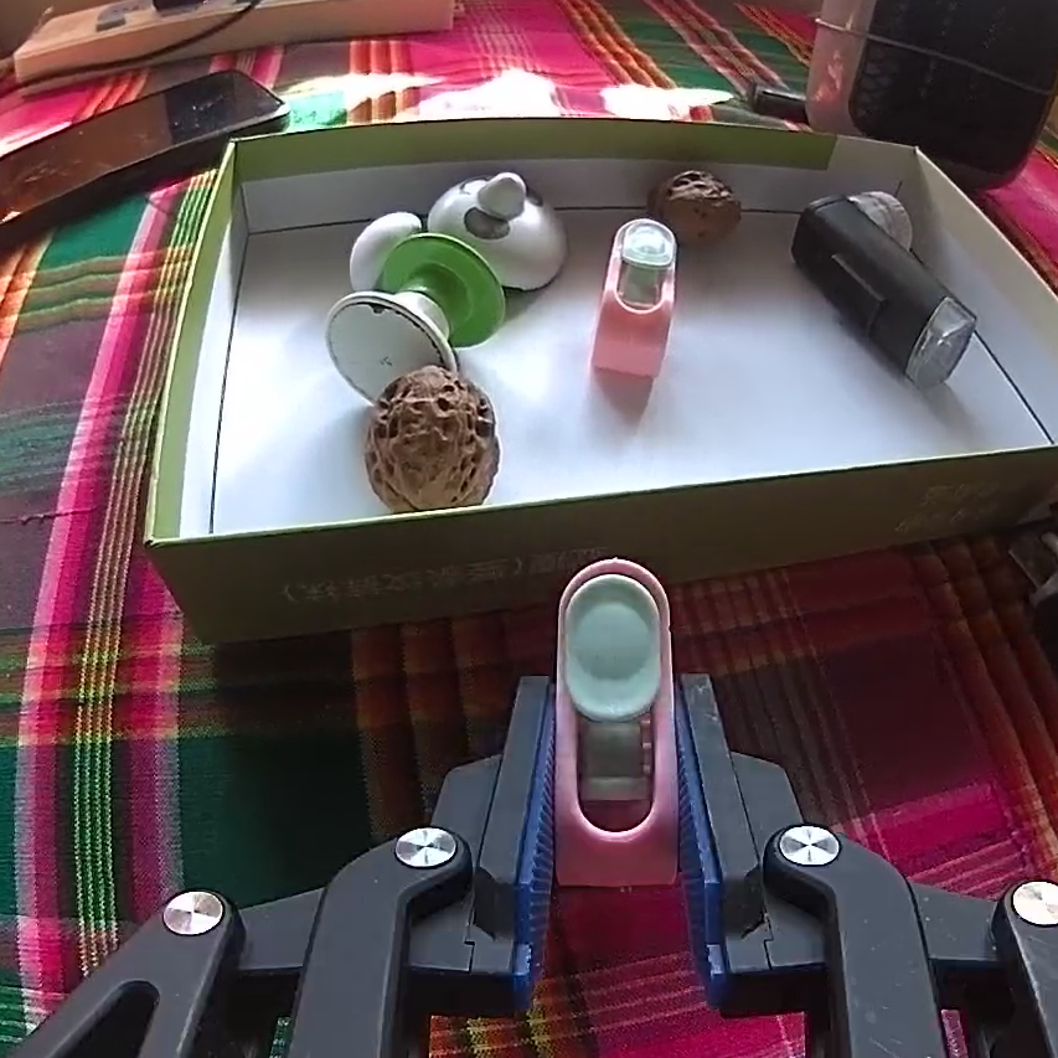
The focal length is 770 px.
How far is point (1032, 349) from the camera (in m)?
0.215
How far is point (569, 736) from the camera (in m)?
0.104
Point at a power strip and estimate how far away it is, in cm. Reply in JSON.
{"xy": [386, 0], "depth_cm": 32.4}
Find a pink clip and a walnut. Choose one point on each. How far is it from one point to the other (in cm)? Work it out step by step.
Pink clip: at (626, 845), depth ≈ 9.9 cm
Walnut: at (434, 442), depth ≈ 14.0 cm
Difference across the image ≈ 6.8 cm
Depth difference = 14.0 - 9.9 = 4.1 cm
Total distance = sqrt(difference across the image^2 + depth difference^2) = sqrt(6.8^2 + 4.1^2) = 7.9 cm
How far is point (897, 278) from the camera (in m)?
0.205
